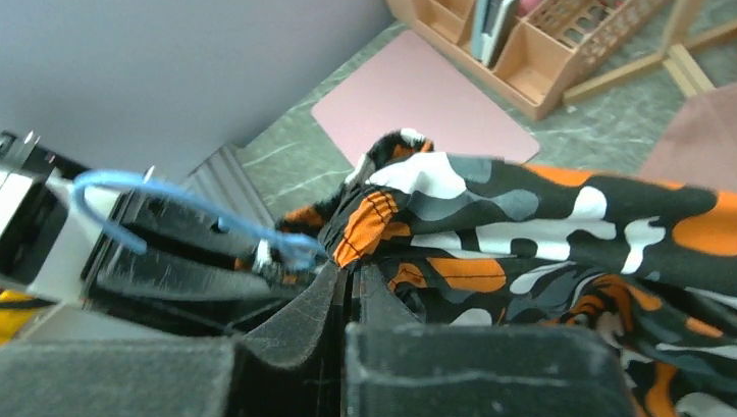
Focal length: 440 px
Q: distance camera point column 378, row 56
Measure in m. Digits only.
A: 0.733
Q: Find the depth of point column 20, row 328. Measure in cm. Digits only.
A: 80.3
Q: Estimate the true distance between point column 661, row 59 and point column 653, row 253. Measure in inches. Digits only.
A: 21.2
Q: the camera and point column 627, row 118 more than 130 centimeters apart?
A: No.
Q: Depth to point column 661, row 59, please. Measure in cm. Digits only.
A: 55.8
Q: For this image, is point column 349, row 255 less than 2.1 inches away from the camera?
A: No.
